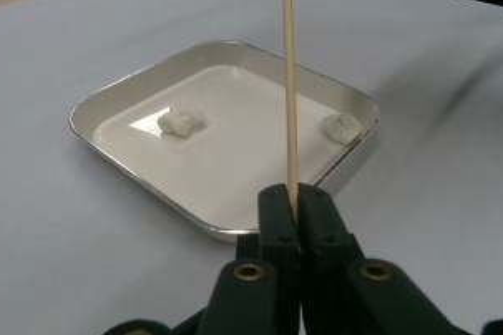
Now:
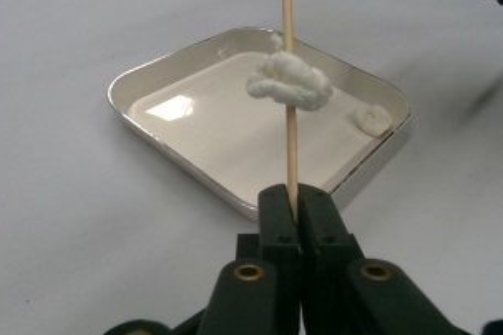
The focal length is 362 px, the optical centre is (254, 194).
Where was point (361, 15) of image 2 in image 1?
[331, 21]
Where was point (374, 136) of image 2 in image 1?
[343, 144]
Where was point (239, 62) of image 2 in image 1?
[208, 76]
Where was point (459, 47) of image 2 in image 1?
[430, 47]
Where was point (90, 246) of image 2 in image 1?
[51, 279]
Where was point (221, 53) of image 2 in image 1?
[189, 69]
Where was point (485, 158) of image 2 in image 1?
[457, 160]
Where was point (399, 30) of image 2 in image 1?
[370, 34]
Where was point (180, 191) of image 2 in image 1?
[144, 215]
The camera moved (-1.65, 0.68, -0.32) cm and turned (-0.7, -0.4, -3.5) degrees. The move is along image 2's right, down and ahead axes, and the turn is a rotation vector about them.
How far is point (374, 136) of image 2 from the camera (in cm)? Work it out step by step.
In image 1: (343, 144)
Lens distortion: small
Corrected for the turn = (343, 144) rotated by (0.7, 0.4, 3.5) degrees = (349, 145)
Parallax in x = 349 - 374 = -25 px
Pixels from centre = 349 - 254 = 95 px
Depth = (focal length · move right - pixels from centre · move ahead) / parallax = (362 · (-1.65) - 95 · (-0.32)) / (-25) = (-597.3 - (-30.4)) / (-25) = -566.9 / (-25) = 22.7 cm
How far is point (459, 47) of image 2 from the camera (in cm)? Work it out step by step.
In image 1: (430, 47)
Lens distortion: small
Corrected for the turn = (430, 47) rotated by (0.7, 0.4, 3.5) degrees = (443, 53)
Parallax in x = 443 - 459 = -16 px
Pixels from centre = 443 - 254 = 189 px
Depth = (focal length · move right - pixels from centre · move ahead) / parallax = (362 · (-1.65) - 189 · (-0.32)) / (-16) = (-597.3 - (-60.48)) / (-16) = -536.82 / (-16) = 33.6 cm
